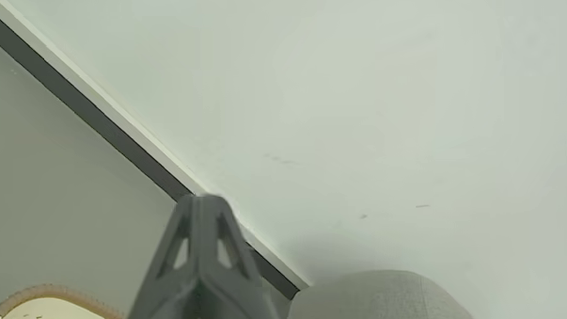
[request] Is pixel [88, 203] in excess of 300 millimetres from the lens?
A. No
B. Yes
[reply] B.
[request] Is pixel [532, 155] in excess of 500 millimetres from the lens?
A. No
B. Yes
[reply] B.
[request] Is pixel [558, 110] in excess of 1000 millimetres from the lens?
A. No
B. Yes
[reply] A.
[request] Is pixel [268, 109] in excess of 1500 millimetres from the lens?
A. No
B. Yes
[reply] A.
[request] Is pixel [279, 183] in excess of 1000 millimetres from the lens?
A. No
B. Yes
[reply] A.
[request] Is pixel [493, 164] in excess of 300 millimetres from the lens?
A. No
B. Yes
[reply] B.
